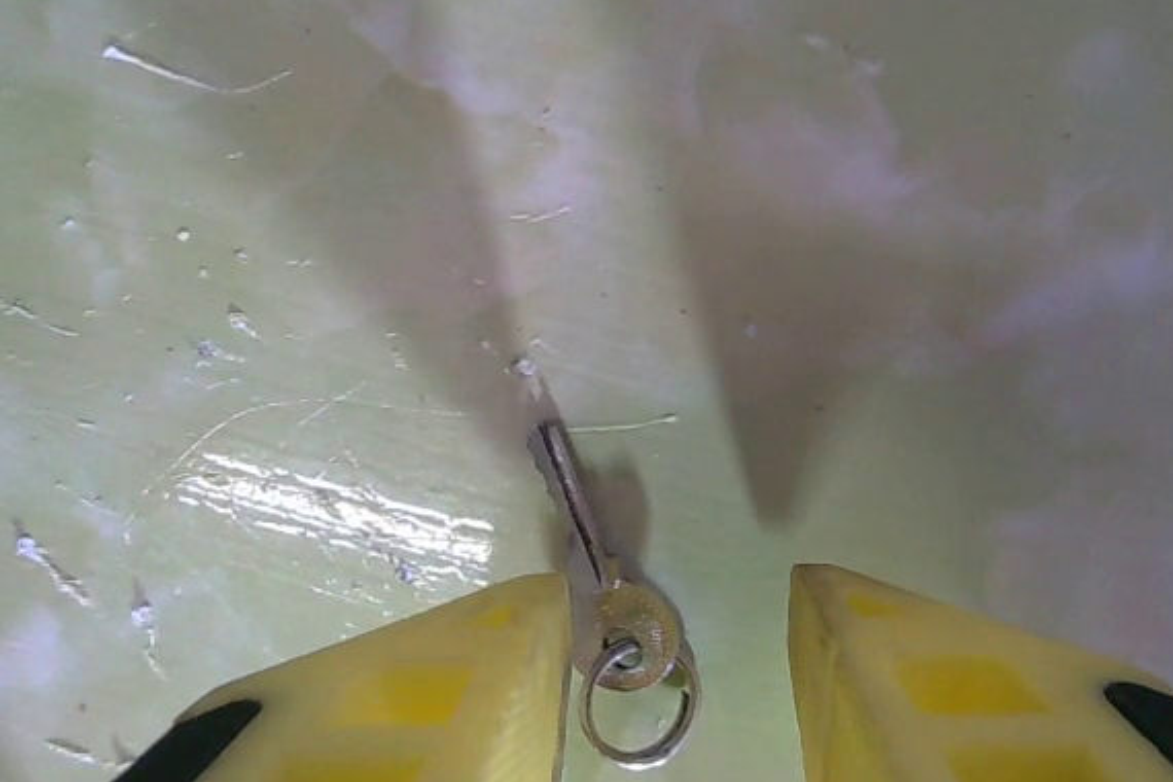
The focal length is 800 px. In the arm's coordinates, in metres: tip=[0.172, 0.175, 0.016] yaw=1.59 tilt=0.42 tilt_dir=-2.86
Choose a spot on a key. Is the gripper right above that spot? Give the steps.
Key: pixel (614, 610)
Where the gripper would land: (685, 584)
Error right in the image ≈ -0.009 m
Error up in the image ≈ -0.003 m
Image right, in the arm's axes = (cos(yaw), sin(yaw)) = (cos(1.59), sin(1.59)) = (-0.019, 1.000)
Image up, in the arm's axes = (-sin(yaw), cos(yaw)) = (-1.000, -0.019)
Move = error right * image right + error up * image up = -0.009 * (-0.019, 1.000) + (-0.003) * (-1.000, -0.019) = (0.003, -0.009) m
Goal = tip + move = (0.172, 0.175) + (0.003, -0.009) = (0.175, 0.166) m
Length of the move = sqrt(0.003^2 + (-0.009)^2) = 0.009 m
Lined up (within 0.02 m)? 0.009 < 0.02, so yes
